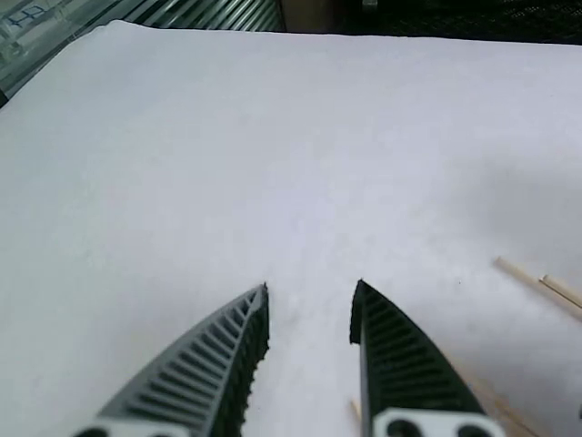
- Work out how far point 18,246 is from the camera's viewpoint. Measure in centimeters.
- 36 cm.
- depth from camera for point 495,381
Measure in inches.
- 9 in.
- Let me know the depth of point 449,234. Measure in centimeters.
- 28 cm.
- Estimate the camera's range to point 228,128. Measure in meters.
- 0.39 m.
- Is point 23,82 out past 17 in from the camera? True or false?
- True.
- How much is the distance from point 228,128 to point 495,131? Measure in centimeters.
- 23 cm.
